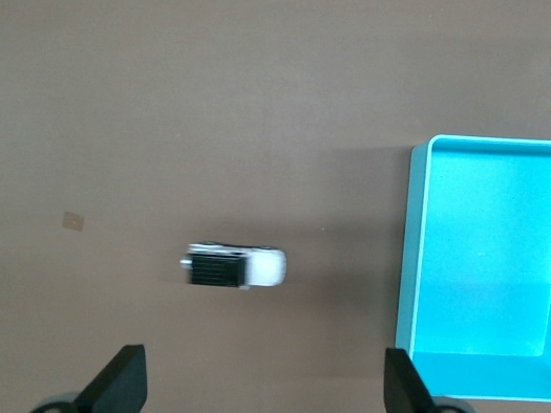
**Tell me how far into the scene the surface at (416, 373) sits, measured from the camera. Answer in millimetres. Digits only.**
125

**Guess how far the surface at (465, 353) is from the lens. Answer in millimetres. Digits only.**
582

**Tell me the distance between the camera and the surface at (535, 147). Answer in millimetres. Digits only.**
485

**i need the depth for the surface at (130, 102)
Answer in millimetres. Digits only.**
563

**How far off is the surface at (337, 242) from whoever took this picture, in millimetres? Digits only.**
573

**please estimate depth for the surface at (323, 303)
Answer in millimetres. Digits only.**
585

